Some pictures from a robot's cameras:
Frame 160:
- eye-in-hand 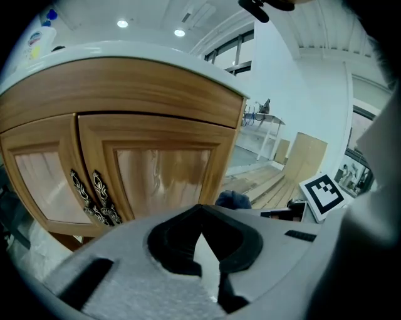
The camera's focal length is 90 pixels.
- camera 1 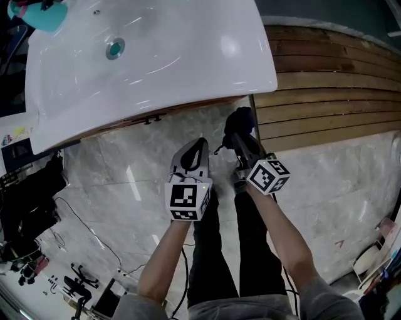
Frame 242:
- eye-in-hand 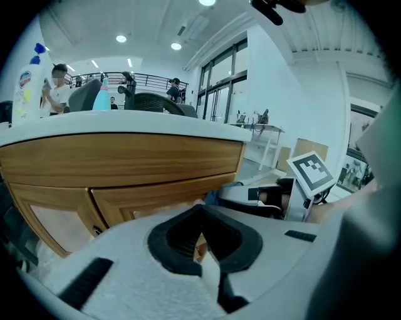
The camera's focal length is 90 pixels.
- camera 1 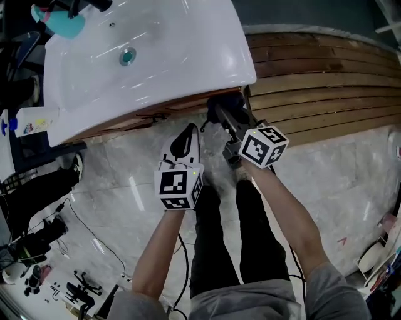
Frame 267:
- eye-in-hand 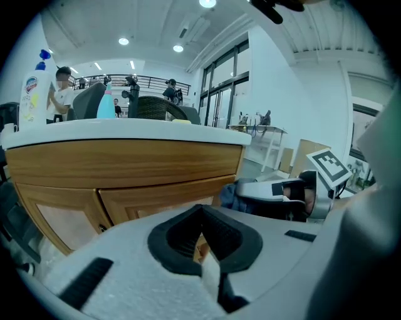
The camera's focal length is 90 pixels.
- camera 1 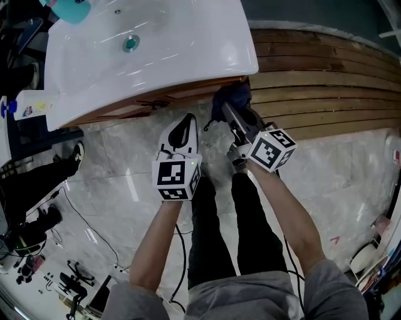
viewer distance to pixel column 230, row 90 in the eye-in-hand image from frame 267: 3.259 m
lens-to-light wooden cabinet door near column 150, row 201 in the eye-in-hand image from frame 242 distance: 0.131 m
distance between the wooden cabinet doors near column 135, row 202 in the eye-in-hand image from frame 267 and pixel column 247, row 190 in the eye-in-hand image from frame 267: 0.181 m
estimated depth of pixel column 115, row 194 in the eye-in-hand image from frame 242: 0.101 m
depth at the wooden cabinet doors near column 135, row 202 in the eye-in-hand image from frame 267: 0.127 m
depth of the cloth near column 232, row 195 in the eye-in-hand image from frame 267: 0.152 m
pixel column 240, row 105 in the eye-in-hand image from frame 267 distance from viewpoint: 2.946 m
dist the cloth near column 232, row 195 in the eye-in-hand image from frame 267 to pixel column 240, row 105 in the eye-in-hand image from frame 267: 3.653 m
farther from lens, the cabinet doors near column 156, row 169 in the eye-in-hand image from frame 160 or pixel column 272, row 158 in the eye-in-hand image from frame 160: pixel column 272, row 158 in the eye-in-hand image from frame 160
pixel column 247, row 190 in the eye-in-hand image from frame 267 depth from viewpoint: 0.135 m
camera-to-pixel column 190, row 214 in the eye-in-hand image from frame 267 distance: 0.081 m
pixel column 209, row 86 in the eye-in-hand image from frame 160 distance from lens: 0.133 m
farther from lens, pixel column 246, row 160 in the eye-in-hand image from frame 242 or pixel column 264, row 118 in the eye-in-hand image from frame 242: pixel column 246, row 160 in the eye-in-hand image from frame 242
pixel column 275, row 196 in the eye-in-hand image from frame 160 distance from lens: 0.863 m
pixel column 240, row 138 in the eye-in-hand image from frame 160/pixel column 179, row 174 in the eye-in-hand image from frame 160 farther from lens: pixel column 240, row 138 in the eye-in-hand image from frame 160
